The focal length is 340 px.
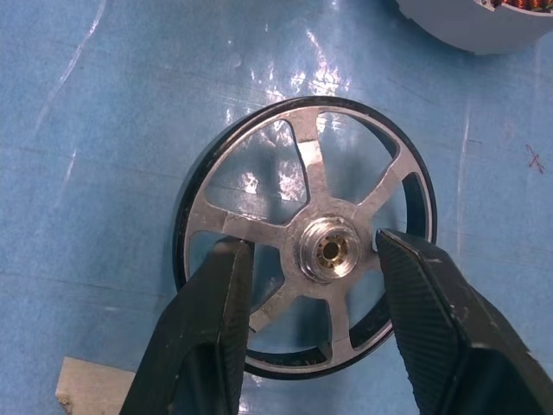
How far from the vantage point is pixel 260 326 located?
10.7 centimetres

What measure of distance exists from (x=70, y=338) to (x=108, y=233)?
0.036 m

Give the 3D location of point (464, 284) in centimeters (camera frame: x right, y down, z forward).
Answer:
(3.9, 1.6, 7.1)

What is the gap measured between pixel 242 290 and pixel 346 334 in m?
0.049

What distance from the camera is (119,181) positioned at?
11.3 cm

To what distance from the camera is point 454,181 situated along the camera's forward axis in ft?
0.443

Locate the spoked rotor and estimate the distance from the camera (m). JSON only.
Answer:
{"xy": [307, 251], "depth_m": 0.099}

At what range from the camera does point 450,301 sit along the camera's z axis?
0.218 feet

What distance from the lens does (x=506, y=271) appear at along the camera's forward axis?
139 millimetres

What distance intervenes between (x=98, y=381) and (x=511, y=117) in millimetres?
187

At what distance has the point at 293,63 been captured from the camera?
12.6 centimetres

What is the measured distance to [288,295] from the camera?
104 millimetres

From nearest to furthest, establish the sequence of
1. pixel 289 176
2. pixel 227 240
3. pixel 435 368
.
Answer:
pixel 435 368 → pixel 227 240 → pixel 289 176

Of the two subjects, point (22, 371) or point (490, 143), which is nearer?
point (22, 371)

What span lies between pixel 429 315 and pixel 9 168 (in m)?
0.127

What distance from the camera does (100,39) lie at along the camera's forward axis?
4.49 inches

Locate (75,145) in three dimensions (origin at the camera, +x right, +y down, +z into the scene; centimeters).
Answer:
(-6.6, -2.1, 11.1)

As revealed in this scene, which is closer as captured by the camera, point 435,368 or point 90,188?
point 435,368
